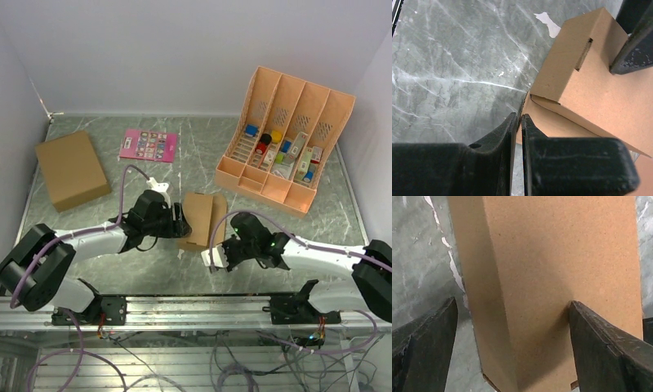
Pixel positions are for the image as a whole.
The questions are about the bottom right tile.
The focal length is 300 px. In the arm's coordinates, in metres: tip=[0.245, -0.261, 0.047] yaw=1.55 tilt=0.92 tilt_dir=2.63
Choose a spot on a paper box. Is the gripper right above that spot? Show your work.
Paper box: at (546, 200)
Going straight down, the gripper lands at: (517, 307)
Error right in the image ~ 0.005 m
Error up in the image ~ 0.051 m
Image right, in the arm's axes = (cos(yaw), sin(yaw)) = (cos(1.55), sin(1.55)) = (0.021, 1.000)
Image up, in the arm's axes = (-sin(yaw), cos(yaw)) = (-1.000, 0.021)
Move = error right * image right + error up * image up = 0.005 * (0.021, 1.000) + 0.051 * (-1.000, 0.021) = (-0.051, 0.006) m
Target = tip + move = (0.245, -0.261) + (-0.051, 0.006) = (0.194, -0.255) m
Length of the move = sqrt((-0.051)**2 + 0.006**2) = 0.051 m
Lined up (within 0.02 m)? 0.051 >= 0.02, so no
